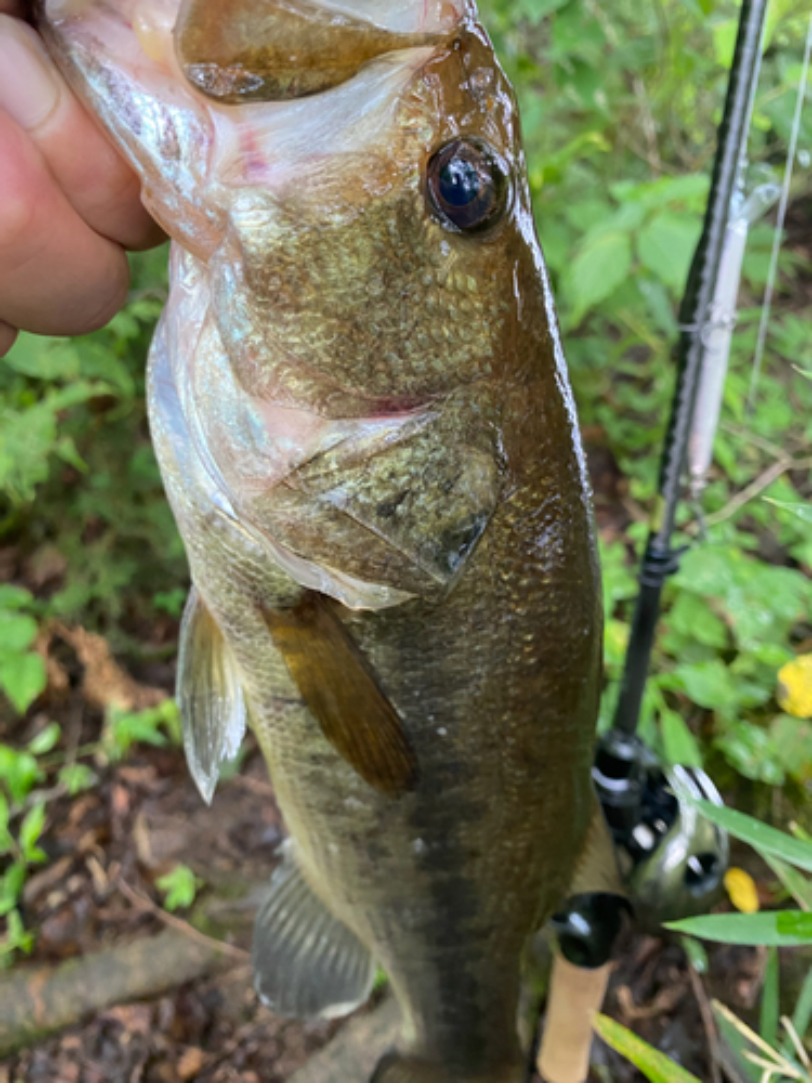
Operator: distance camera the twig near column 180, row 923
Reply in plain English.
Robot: I'd say 53.7 centimetres.
